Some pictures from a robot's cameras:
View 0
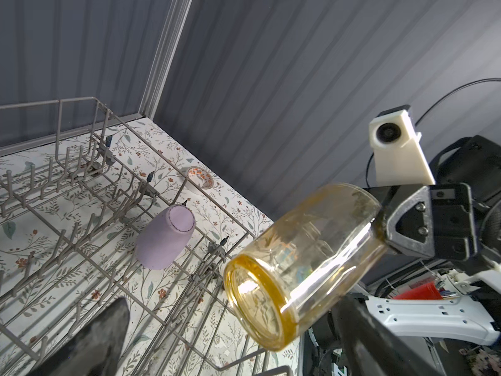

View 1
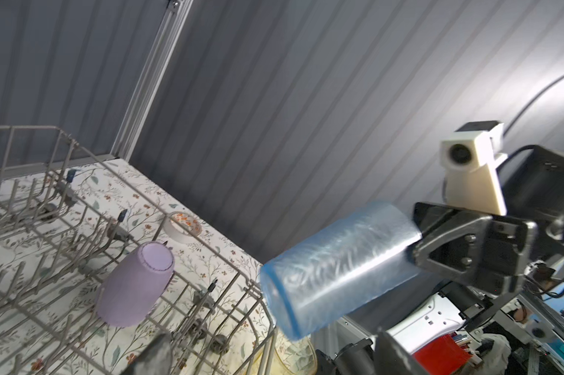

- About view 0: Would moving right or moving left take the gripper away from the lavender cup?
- right
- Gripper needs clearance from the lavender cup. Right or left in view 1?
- right
